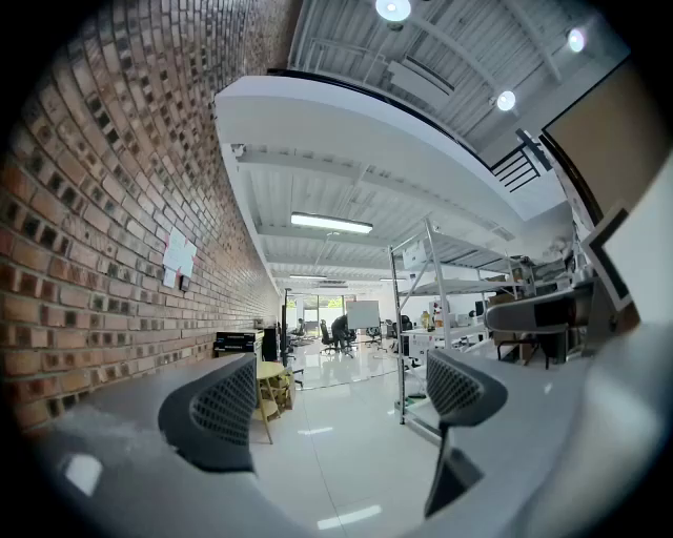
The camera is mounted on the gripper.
Seen from the camera, pixel <218, 224> lies at a depth of 113 centimetres.
The nearer to the camera, of pixel <359, 240> and pixel <349, 129>, is pixel <349, 129>.
The range from the camera to pixel <293, 259> is 422 centimetres.
Pixel <283, 274> appears at a camera distance of 480 centimetres.
